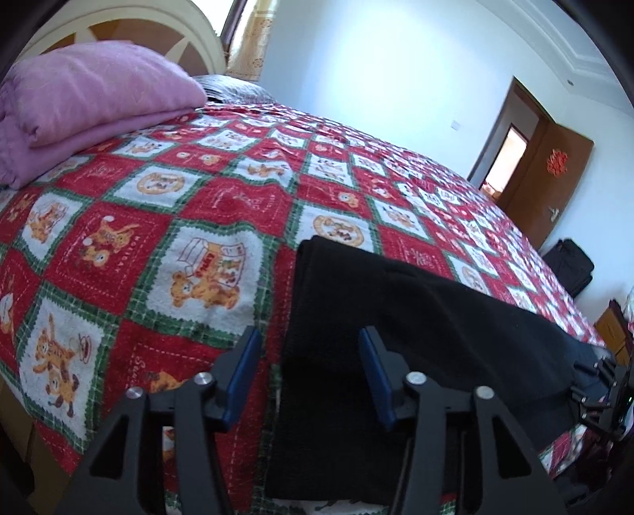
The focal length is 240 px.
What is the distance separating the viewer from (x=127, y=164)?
212 mm

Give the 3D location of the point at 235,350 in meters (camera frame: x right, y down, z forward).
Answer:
(-0.030, 0.032, 0.091)

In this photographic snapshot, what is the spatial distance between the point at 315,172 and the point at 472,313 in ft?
0.968

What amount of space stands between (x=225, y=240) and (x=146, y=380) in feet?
0.374

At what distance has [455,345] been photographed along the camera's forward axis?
13.9cm

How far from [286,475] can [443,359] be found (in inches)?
4.59

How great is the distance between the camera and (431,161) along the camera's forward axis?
133.3cm

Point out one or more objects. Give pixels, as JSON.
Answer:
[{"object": "folded pink blanket", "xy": [91, 94]}, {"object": "wooden nightstand", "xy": [612, 329]}, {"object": "brown door", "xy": [555, 178]}, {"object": "black bag", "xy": [569, 265]}, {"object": "cream headboard", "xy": [138, 23]}]

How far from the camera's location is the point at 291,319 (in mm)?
133

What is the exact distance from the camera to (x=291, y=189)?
0.267 metres

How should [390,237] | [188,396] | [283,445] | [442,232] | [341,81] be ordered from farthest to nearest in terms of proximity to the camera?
1. [341,81]
2. [442,232]
3. [390,237]
4. [283,445]
5. [188,396]

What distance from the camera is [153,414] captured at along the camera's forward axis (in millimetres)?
58

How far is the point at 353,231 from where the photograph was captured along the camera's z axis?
23.9cm

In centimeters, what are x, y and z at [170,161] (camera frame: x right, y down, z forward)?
(-17.0, -13.3, 24.2)

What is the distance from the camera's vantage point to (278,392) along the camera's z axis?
4.65 inches

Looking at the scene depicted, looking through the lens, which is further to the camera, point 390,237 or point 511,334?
point 390,237

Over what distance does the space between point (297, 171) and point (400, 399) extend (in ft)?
1.089

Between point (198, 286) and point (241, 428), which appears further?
point (198, 286)
